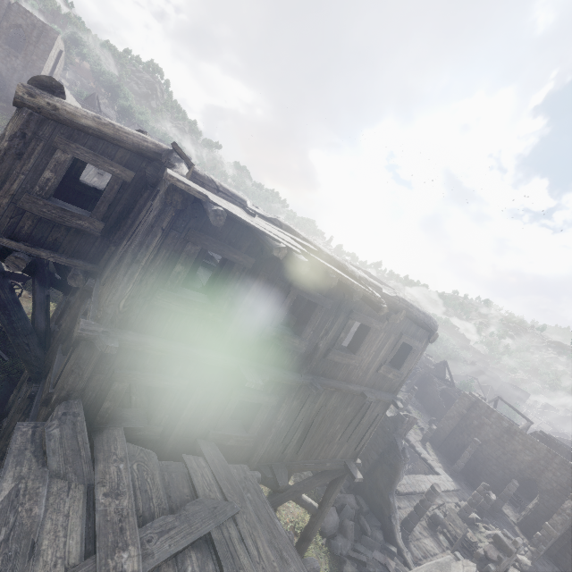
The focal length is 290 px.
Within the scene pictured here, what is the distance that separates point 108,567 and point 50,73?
192 ft

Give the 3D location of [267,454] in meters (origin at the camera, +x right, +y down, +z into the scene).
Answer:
(-0.49, 4.54, 7.71)

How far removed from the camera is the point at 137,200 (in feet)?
20.3

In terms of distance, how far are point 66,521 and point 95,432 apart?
1.79m

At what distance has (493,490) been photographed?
25797mm

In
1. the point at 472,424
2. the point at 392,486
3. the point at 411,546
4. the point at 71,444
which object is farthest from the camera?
the point at 472,424

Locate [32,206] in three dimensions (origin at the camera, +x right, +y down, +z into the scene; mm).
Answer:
(-4727, -1476, 5336)

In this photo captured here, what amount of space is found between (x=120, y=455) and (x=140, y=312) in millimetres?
2283

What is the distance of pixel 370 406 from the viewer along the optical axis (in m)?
9.27

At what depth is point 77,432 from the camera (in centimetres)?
433

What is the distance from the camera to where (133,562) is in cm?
317

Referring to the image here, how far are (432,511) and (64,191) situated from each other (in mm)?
26514

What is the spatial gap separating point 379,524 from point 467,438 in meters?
20.6

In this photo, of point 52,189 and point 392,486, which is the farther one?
point 392,486

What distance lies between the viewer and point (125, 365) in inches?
196

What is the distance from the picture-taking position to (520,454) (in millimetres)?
25359

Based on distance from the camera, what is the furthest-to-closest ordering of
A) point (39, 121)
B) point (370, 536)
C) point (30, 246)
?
point (370, 536) > point (30, 246) > point (39, 121)

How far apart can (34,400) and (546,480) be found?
114ft

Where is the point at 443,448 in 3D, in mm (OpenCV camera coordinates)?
(16487, 16954, 29891)

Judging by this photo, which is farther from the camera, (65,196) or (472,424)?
(472,424)

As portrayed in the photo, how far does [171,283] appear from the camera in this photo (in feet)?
15.9

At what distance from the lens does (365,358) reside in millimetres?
8297

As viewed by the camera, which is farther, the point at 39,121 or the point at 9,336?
the point at 9,336
